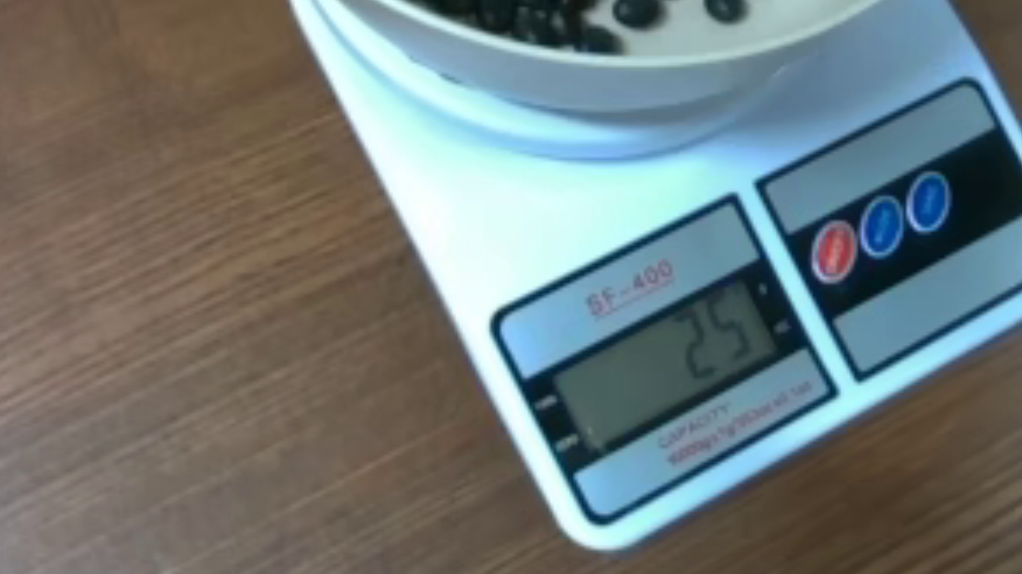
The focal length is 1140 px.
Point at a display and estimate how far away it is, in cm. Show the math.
Pixel: (705, 341)
Endpoints: (571, 417), (761, 312)
Apparent span = sqrt((761 - 571)^2 + (417 - 312)^2) = 217 px
Actual span ≈ 5.2 cm
Distance = focal length * actual span / apparent span = 1140 * 5.2 / 217 = 27.3 cm
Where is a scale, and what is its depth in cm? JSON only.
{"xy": [722, 267], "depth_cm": 27.6}
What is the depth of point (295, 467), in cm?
27.0
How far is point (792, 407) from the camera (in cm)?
27.5
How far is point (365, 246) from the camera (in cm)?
28.5
